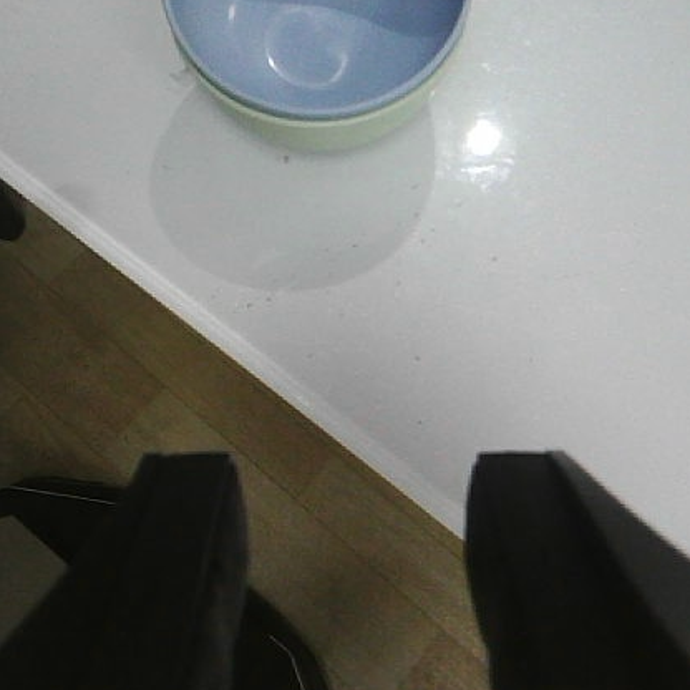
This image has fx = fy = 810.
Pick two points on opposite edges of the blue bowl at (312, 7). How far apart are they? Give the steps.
Actual span: about 12.7 cm
Edge pixels: (170, 24), (461, 24)
Apparent span = 461 - 170 = 291 px
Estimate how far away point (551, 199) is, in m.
0.395
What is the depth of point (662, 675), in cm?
7.1
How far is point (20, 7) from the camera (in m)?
0.446
